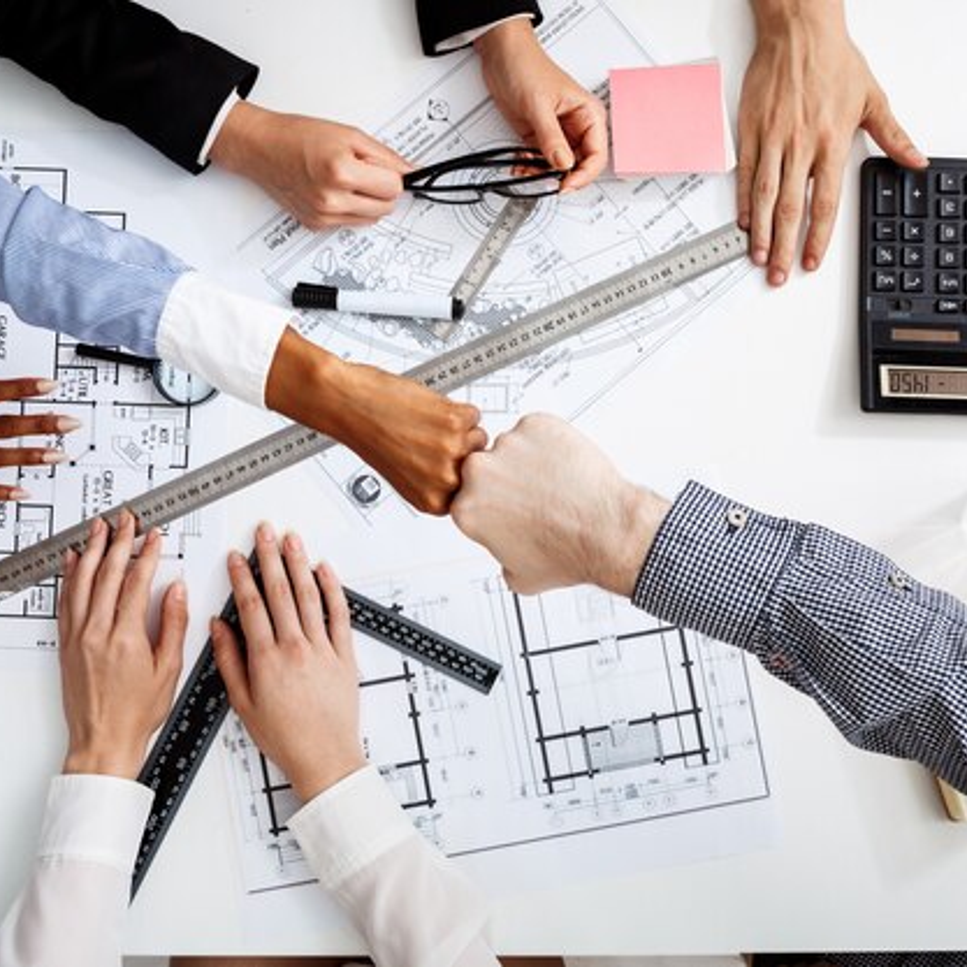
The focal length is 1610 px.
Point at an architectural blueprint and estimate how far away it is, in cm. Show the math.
Pixel: (534, 733)
Edges: (228, 757), (752, 710)
Span in pixels = sqrt((752 - 228)^2 + (757 - 710)^2) = 526 px
Physical span ≈ 39.0 cm
Depth = focal length * physical span / span in pixels = 1610 * 39.0 / 526 = 119.4 cm
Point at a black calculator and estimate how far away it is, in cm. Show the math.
Pixel: (958, 286)
Edges: (954, 411), (961, 158)
Span in pixels = sqrt((961 - 954)^2 + (411 - 158)^2) = 253 px
Physical span ≈ 18.9 cm
Depth = focal length * physical span / span in pixels = 1610 * 18.9 / 253 = 120.3 cm
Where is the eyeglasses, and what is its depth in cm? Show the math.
Pixel: (485, 177)
Edges: (402, 182), (566, 172)
Span in pixels = sqrt((566 - 402)^2 + (182 - 172)^2) = 164 px
Physical span ≈ 12.4 cm
Depth = focal length * physical span / span in pixels = 1610 * 12.4 / 164 = 121.7 cm
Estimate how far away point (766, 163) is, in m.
1.198
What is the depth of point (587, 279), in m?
1.211
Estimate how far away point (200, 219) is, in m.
1.199
